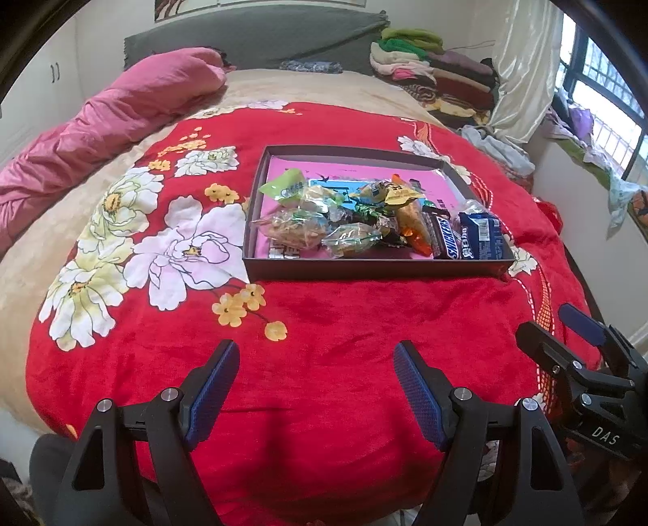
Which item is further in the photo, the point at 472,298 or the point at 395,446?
the point at 472,298

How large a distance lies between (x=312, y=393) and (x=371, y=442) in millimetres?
60

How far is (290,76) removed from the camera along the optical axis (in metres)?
1.027

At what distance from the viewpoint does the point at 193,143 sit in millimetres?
377

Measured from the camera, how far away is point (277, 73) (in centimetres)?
117.3

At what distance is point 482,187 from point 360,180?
247mm

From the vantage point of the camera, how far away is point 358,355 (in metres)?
0.194

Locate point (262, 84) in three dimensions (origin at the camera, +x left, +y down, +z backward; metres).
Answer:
(0.247, -0.843, -0.836)

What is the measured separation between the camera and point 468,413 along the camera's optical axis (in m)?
0.060

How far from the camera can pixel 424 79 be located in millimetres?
1162

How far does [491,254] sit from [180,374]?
331 mm

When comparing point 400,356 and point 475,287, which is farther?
point 475,287

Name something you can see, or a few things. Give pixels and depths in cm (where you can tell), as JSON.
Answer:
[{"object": "blue biscuit pack", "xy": [480, 237], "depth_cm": 23.1}, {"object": "pink quilt", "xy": [101, 121]}, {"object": "green packet", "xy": [286, 186], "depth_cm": 27.0}, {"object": "dark shallow box", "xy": [365, 270], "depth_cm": 21.7}]

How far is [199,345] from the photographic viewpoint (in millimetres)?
176

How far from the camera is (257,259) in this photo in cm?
19.9

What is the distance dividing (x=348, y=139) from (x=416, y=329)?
1.286 feet

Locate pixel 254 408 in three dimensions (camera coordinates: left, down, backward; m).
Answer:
(0.047, 0.096, -0.160)

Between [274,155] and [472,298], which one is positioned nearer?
[472,298]
